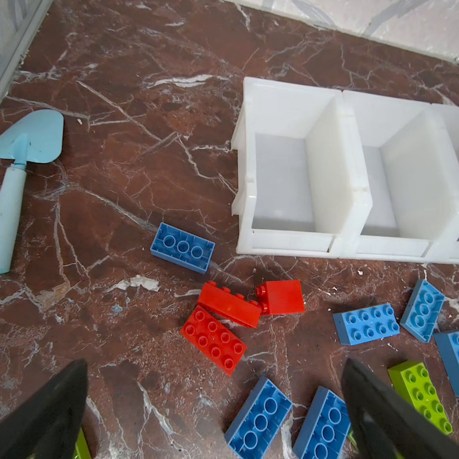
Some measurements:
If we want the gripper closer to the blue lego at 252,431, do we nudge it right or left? right
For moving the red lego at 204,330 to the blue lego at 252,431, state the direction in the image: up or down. down
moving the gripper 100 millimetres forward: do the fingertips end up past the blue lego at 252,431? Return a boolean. true
